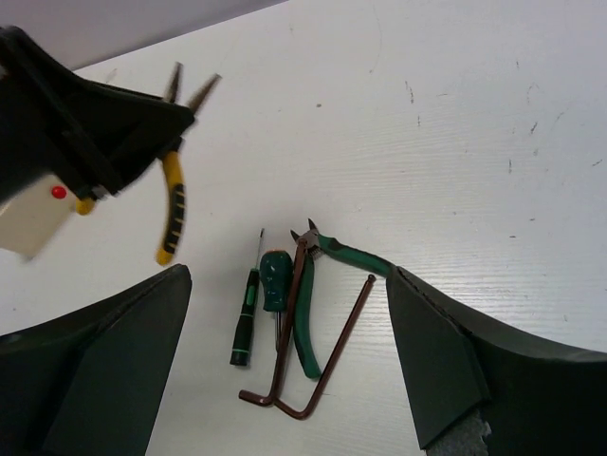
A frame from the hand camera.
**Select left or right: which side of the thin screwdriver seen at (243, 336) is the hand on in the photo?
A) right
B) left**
A

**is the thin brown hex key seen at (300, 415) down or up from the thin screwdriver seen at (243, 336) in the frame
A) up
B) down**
B

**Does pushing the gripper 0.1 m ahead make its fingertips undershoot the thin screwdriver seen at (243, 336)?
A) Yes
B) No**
B

